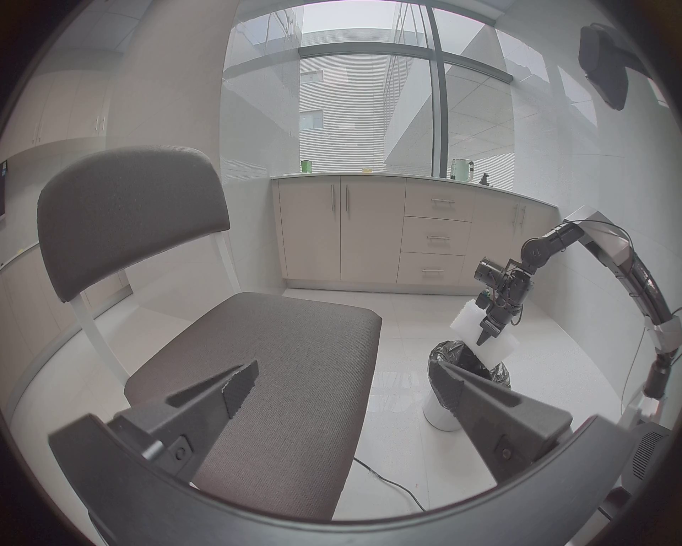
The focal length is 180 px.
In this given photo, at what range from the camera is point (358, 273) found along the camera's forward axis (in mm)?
1206

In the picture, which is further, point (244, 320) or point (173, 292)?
point (173, 292)

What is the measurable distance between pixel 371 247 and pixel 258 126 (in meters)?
0.934

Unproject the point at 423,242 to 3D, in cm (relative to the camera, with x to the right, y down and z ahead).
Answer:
(51.0, -19.0, 107.1)

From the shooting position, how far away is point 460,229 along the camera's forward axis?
100.2cm

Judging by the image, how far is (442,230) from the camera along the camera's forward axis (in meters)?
1.023

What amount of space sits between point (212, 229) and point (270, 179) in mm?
768

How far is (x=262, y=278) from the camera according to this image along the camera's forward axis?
0.993 meters

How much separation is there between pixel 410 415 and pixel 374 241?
90.5 centimetres

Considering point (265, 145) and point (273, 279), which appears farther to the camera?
point (273, 279)

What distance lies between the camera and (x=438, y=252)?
1.084m

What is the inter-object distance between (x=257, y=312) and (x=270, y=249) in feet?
2.573

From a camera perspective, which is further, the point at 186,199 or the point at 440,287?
the point at 440,287

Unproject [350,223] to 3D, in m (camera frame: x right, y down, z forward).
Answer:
(0.063, -0.297, 1.075)

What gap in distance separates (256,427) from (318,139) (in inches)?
74.81

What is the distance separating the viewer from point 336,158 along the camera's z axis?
150.3cm

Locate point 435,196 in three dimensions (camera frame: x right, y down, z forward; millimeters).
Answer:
(551, -447, 947)

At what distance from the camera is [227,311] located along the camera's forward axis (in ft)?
1.177

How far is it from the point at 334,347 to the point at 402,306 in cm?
97.9

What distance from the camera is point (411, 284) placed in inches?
48.91

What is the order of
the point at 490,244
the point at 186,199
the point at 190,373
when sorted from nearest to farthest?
the point at 190,373 < the point at 186,199 < the point at 490,244

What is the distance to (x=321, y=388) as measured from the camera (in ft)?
0.685

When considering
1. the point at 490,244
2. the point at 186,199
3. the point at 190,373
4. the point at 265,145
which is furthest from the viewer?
the point at 490,244
